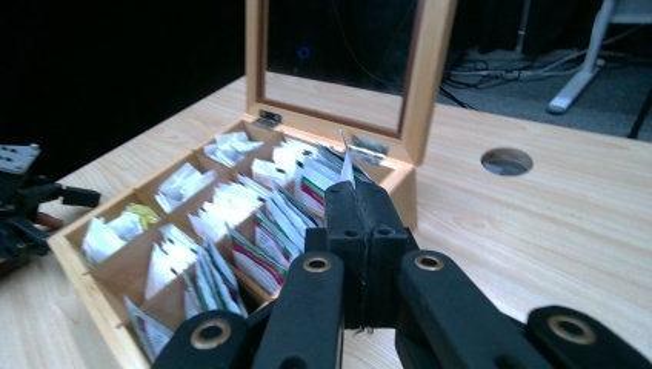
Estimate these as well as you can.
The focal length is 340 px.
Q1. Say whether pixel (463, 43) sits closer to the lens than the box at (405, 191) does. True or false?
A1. false

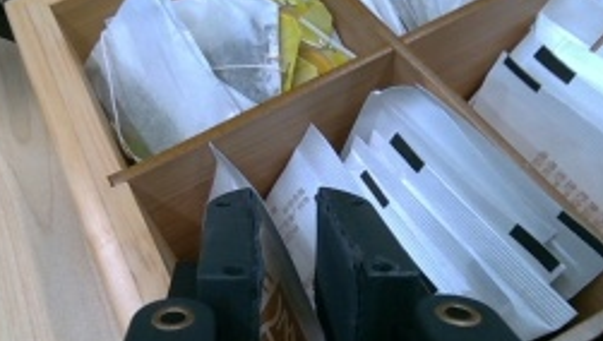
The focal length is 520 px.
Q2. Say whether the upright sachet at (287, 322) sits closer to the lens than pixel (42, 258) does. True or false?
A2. true

